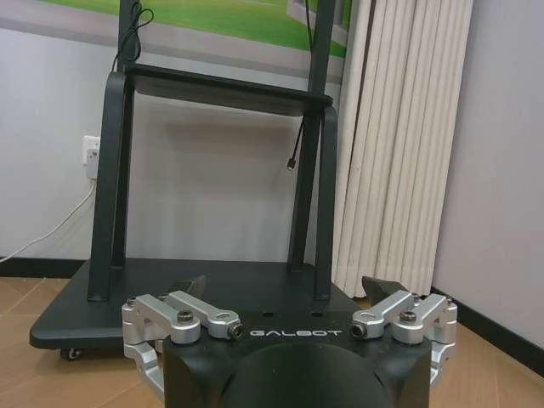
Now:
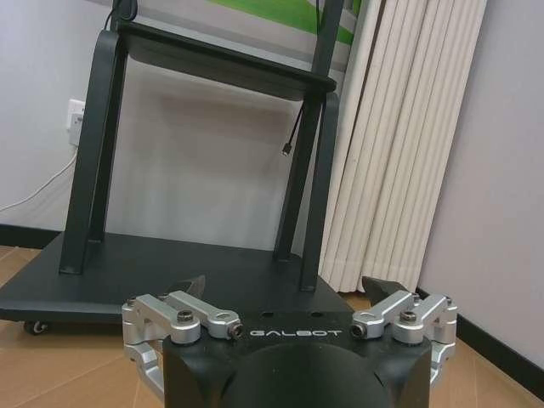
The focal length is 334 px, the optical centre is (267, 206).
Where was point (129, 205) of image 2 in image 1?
[146, 229]
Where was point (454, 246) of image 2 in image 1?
[464, 243]
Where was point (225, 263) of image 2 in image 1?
[241, 279]
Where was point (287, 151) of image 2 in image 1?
[292, 166]
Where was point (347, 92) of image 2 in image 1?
[344, 104]
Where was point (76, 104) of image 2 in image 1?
[90, 139]
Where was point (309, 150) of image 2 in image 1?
[313, 163]
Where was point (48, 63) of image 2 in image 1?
[63, 104]
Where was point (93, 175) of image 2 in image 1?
[112, 207]
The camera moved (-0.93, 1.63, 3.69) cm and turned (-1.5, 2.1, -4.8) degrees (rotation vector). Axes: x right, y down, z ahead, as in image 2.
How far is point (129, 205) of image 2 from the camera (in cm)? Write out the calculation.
Match in image 1: (146, 229)
Lens distortion: small
Corrected for the turn = (146, 229) rotated by (1.5, -2.1, 4.8) degrees = (131, 210)
Parallax in y = 210 − 205 = 5 px, too small to triangulate
Depth ≈ 98.2 cm
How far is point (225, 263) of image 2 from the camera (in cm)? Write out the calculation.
Match in image 1: (241, 279)
Lens distortion: small
Corrected for the turn = (241, 279) rotated by (1.5, -2.1, 4.8) degrees = (223, 267)
Parallax in y = 267 − 263 = 4 px, too small to triangulate
Depth ≈ 89.0 cm
